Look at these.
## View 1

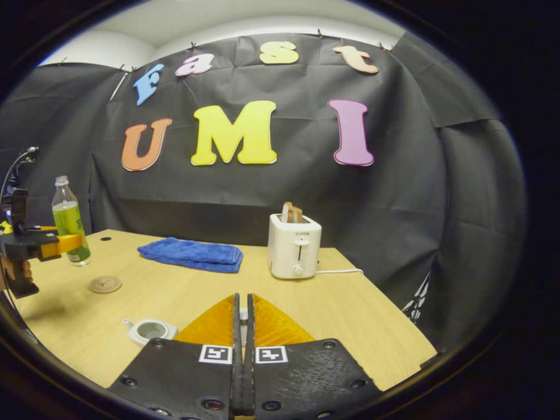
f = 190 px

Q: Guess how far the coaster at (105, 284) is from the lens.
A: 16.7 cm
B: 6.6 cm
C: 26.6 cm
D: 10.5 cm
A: C
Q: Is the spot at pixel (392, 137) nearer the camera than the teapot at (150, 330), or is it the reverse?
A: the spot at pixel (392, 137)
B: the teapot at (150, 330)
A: B
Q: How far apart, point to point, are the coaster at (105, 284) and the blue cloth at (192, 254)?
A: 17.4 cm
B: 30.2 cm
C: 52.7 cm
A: B
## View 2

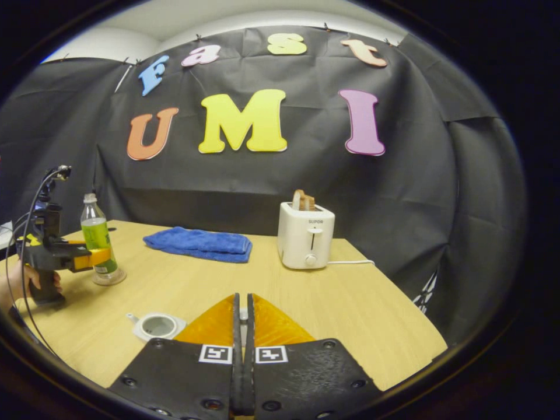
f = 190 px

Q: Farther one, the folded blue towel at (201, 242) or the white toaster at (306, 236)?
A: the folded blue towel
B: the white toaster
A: A
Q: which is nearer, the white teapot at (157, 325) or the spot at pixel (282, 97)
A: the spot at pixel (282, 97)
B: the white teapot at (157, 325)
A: B
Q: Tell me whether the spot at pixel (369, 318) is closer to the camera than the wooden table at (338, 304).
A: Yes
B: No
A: A
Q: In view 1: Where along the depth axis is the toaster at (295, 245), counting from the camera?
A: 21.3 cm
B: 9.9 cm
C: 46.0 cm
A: C
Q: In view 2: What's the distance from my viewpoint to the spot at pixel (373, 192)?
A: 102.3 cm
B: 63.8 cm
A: B
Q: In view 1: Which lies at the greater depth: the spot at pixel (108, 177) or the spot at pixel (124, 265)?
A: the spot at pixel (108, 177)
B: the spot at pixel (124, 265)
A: A
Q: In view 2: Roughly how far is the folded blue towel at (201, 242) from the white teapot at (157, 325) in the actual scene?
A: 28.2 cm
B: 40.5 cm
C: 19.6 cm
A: B
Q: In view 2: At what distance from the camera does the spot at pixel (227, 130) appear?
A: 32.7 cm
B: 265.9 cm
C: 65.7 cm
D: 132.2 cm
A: C
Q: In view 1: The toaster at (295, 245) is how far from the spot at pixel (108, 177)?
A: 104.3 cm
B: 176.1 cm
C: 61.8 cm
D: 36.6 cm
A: A
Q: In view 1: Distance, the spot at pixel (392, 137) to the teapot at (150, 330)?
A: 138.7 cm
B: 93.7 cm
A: B
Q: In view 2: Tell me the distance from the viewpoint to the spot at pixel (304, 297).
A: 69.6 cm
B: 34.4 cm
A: B
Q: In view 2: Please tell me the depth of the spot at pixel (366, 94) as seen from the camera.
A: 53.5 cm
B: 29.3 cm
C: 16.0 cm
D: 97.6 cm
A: A
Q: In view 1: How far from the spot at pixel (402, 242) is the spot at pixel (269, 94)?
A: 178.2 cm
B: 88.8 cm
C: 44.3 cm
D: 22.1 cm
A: B
